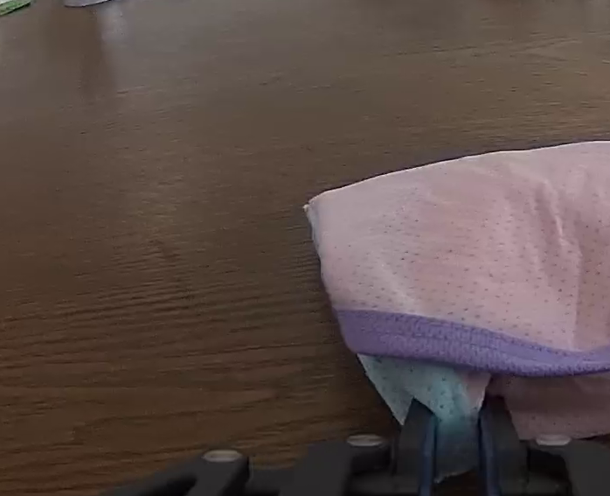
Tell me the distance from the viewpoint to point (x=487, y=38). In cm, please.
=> The depth is 39.7 centimetres.
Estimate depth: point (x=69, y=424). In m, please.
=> That's 0.196 metres.
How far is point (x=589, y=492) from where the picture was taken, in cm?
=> Around 7.6 centimetres.
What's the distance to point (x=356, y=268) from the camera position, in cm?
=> The camera is 15.4 centimetres from point (x=356, y=268).
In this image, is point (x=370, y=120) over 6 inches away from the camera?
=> Yes
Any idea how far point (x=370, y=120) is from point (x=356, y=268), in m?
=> roughly 0.183 metres
